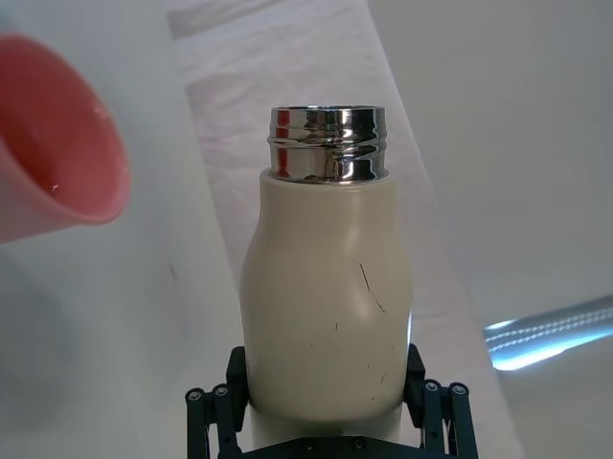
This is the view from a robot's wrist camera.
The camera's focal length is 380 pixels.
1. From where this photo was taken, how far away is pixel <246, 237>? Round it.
59 cm
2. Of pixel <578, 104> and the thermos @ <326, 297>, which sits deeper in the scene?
pixel <578, 104>
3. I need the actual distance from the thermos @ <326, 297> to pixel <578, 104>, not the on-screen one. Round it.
85 cm
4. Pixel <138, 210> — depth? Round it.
33 cm
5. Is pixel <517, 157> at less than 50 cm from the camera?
no
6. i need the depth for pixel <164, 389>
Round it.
28 cm
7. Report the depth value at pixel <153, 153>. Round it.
40 cm
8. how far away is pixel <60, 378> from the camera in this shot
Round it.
20 cm
